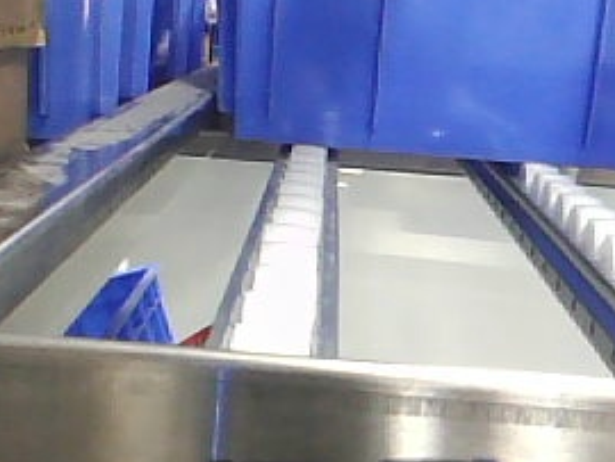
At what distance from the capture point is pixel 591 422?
229mm

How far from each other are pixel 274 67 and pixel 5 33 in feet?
0.771

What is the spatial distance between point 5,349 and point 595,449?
122 millimetres

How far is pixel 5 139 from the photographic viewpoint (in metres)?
0.558

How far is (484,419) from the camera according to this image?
23.2cm

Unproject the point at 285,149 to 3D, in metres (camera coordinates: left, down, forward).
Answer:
(0.014, -0.055, 0.748)

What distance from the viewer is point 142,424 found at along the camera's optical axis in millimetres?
232

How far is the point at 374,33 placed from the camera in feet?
2.402

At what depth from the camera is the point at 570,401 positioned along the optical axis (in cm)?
22.8

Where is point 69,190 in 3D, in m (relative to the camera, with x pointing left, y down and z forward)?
(0.093, -0.016, 0.444)

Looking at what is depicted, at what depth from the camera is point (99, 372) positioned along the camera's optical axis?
23.0 centimetres

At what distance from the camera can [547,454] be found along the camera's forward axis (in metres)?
0.231

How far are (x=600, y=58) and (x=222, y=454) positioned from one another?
1.821ft

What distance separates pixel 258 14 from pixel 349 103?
83mm

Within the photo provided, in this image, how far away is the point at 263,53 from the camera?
0.727m

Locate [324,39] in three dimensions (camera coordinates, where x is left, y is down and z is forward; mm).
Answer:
(-11, -123, 721)
